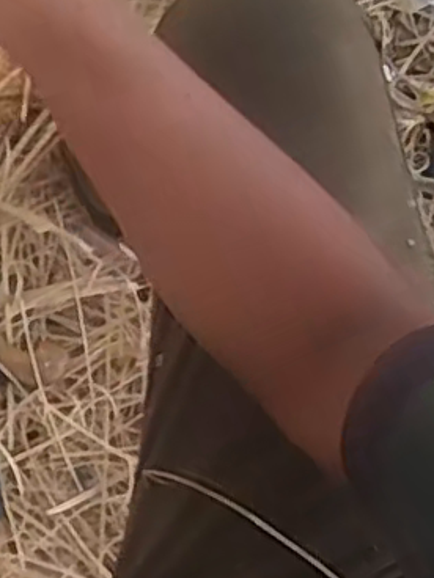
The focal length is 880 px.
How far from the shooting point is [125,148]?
1.171ft

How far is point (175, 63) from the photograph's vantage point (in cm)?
35.7

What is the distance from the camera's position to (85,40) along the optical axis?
13.57 inches

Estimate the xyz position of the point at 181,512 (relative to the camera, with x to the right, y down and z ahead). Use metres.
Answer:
(-0.018, 0.108, 0.445)

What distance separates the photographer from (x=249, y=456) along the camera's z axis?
0.440 metres

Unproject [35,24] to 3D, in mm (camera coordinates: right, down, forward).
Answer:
(-73, -106, 344)

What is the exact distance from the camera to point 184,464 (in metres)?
0.451

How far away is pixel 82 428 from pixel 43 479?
0.055 meters

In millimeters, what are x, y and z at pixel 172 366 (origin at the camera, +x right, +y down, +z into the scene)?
(-23, 39, 463)

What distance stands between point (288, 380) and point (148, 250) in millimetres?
78

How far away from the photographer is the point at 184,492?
1.466 ft

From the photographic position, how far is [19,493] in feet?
2.561

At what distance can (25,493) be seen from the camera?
782 mm

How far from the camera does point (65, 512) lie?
0.783 metres
